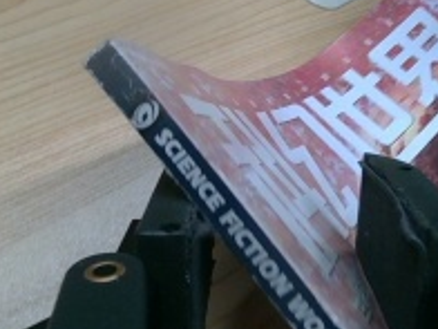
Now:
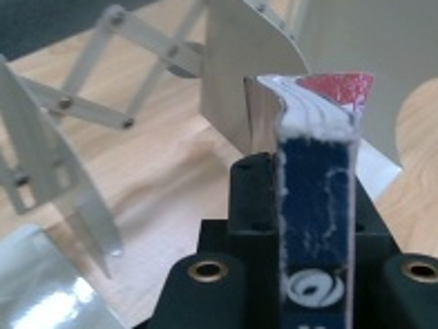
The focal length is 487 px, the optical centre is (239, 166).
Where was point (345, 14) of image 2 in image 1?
out of view
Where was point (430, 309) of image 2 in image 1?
on the gripper
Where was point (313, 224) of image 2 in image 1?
moved
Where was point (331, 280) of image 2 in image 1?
moved
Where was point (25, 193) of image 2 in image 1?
out of view
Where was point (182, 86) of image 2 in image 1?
out of view
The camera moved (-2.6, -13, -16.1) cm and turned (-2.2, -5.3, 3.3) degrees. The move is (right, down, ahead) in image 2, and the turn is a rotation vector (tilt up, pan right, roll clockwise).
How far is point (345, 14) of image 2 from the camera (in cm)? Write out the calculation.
Same point in image 1: out of view, so can't triangulate
Depth ≈ 36.4 cm
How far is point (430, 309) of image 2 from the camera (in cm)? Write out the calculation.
Same point in image 1: it moves with the camera, so can't triangulate
Depth ≈ 6.5 cm
